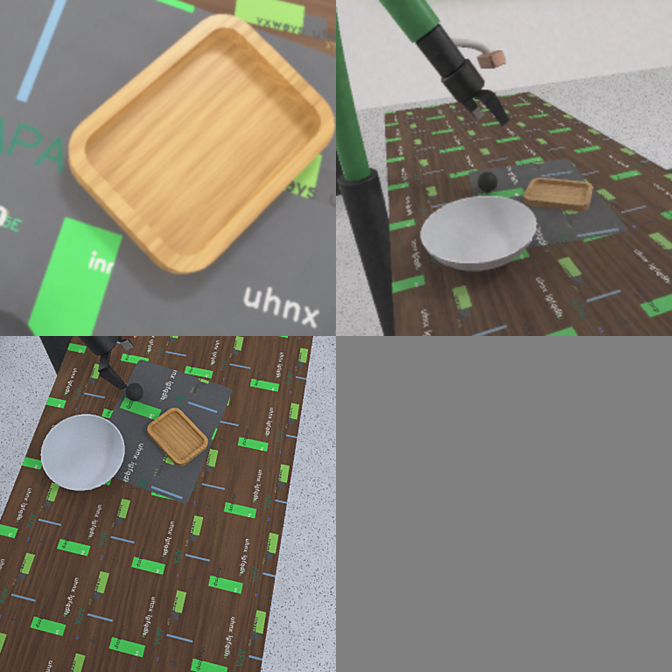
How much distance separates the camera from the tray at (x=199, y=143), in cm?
28.0 centimeters
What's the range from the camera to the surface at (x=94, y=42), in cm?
28.7 centimeters
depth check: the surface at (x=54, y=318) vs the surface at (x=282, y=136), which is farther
The surface at (x=282, y=136)
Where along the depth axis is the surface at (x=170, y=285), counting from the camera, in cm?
26.0 centimeters
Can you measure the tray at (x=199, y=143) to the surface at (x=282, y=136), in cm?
4.8 centimeters
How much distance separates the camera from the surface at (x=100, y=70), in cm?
28.4 centimeters
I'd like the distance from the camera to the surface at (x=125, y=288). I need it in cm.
25.5 centimeters
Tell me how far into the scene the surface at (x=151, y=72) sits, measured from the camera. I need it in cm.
27.4 centimeters
